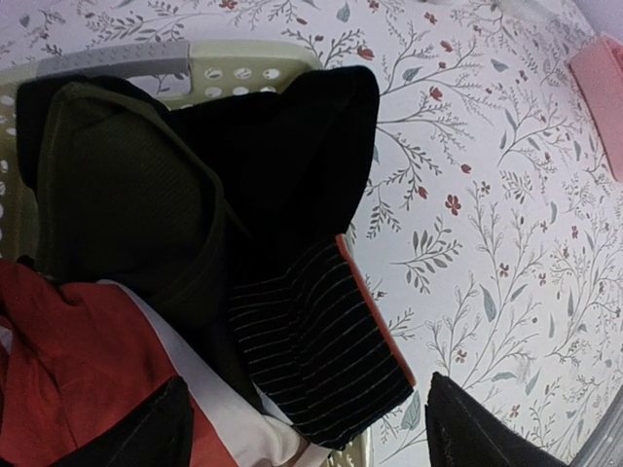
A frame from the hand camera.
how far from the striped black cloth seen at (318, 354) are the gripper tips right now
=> 26 millimetres
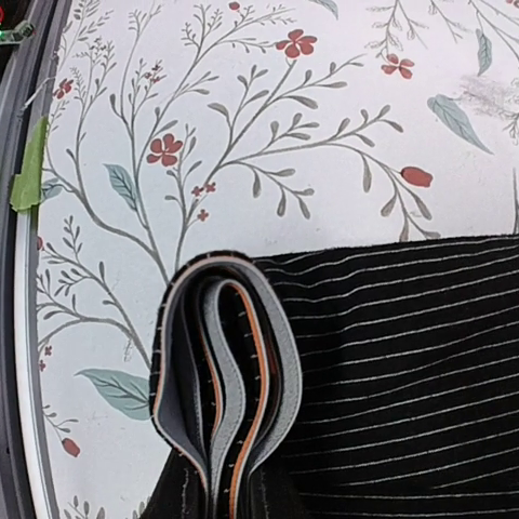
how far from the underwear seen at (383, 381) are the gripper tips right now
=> 47 millimetres
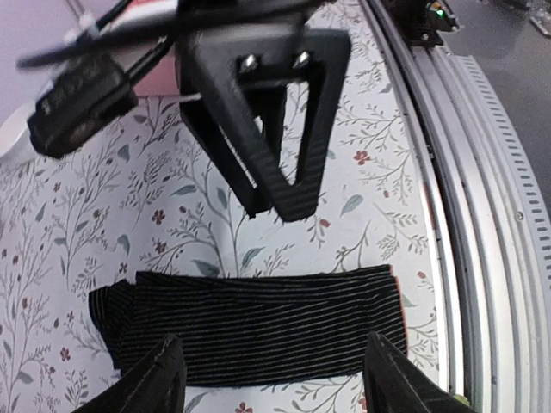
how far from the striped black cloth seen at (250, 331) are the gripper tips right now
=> 145 millimetres
